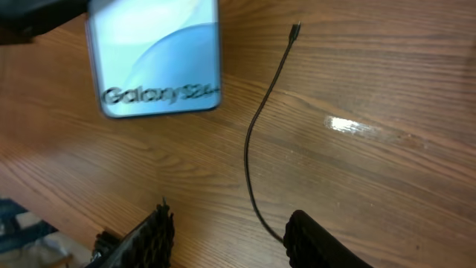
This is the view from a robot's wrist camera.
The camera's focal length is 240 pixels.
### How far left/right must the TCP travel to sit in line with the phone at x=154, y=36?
4.6 cm to the left

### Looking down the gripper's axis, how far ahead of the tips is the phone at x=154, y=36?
7.1 cm

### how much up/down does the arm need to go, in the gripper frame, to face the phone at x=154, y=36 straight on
6.4 cm up

